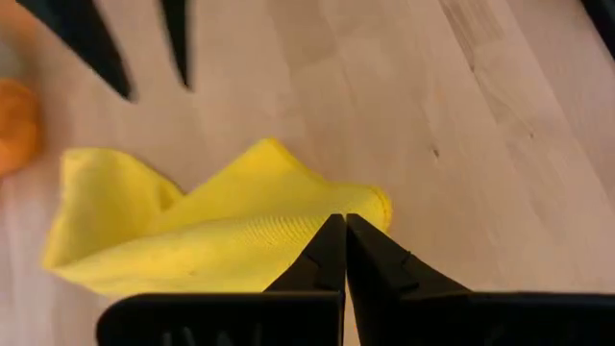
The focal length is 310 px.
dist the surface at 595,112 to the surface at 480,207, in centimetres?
11.0 cm
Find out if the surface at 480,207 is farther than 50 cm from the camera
Nope
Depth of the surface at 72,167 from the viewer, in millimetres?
289 mm
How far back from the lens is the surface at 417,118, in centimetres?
25.5 cm
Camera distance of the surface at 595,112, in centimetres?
23.1 cm
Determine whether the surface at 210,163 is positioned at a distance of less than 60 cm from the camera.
Yep
